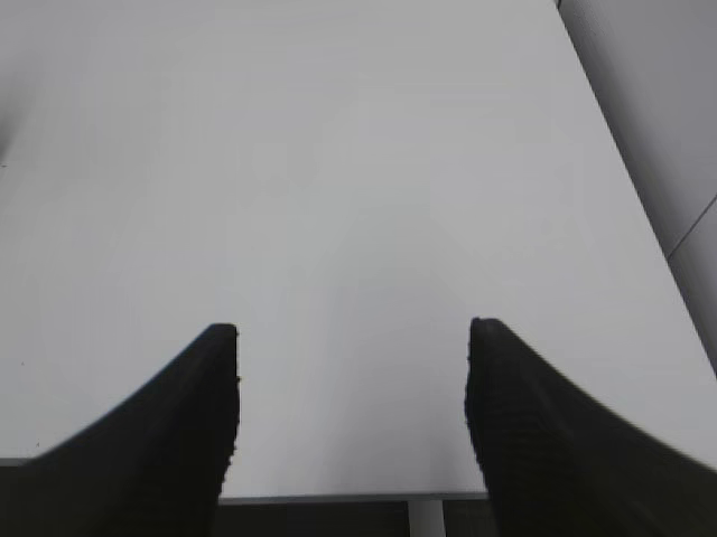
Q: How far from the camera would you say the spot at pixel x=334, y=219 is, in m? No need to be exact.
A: 0.45 meters.
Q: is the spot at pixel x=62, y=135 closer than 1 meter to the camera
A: Yep.
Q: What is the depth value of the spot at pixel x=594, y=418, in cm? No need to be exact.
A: 8 centimeters.
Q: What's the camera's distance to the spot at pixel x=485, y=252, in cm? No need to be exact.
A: 43 centimeters.
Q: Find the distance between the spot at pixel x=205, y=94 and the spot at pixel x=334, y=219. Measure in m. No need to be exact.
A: 0.20 meters.
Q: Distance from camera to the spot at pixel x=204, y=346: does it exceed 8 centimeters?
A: Yep.
